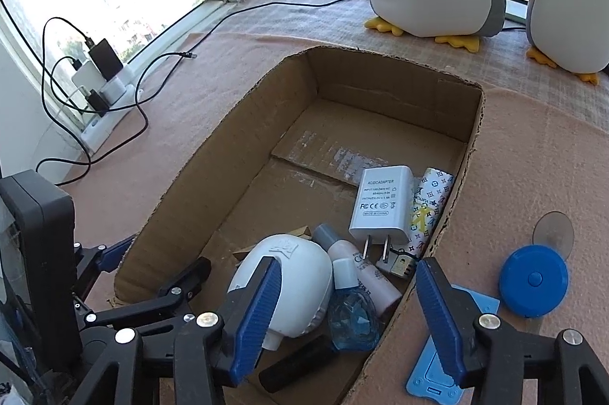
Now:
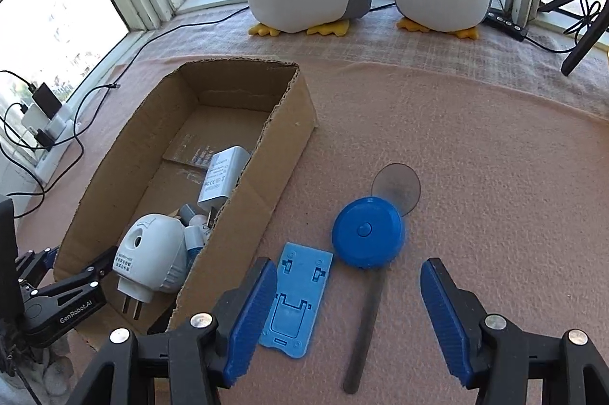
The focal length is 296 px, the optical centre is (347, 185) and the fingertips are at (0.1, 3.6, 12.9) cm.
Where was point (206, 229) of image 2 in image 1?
[361, 263]
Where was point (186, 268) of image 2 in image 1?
[338, 313]
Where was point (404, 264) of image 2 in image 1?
[554, 313]
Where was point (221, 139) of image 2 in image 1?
[359, 146]
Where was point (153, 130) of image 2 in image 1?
[266, 119]
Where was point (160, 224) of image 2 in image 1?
[307, 254]
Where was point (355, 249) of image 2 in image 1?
[524, 298]
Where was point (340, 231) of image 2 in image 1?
[509, 277]
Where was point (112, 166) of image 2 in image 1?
[212, 157]
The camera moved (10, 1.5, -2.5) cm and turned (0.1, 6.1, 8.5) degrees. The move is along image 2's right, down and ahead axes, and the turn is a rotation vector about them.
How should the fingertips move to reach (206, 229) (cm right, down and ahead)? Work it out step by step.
Match in image 1: (361, 263)
Lens distortion: too large to triangulate
Estimated depth ≈ 20.2 cm
Right of the camera ≈ -10.5 cm
Down from the camera ≈ 3.3 cm
Offset = (right, down, depth) − fingertips = (-10.5, 3.3, 20.2) − (0.1, 3.6, 12.9) = (-10.6, -0.3, 7.3) cm
Between the fingers? no
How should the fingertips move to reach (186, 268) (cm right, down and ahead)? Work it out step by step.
Match in image 1: (338, 313)
Lens distortion: too large to triangulate
Estimated depth ≈ 18.7 cm
Right of the camera ≈ -11.7 cm
Down from the camera ≈ 6.1 cm
Offset = (right, down, depth) − fingertips = (-11.7, 6.1, 18.7) − (0.1, 3.6, 12.9) = (-11.8, 2.5, 5.8) cm
Between the fingers? no
